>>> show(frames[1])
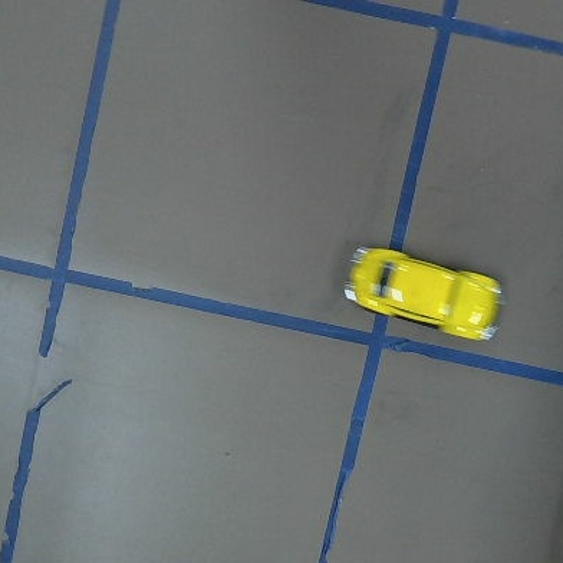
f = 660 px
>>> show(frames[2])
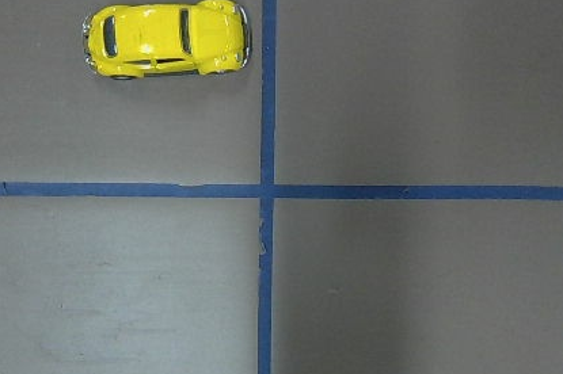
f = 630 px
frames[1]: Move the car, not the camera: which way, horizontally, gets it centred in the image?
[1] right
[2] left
2
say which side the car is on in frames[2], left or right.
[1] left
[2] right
1
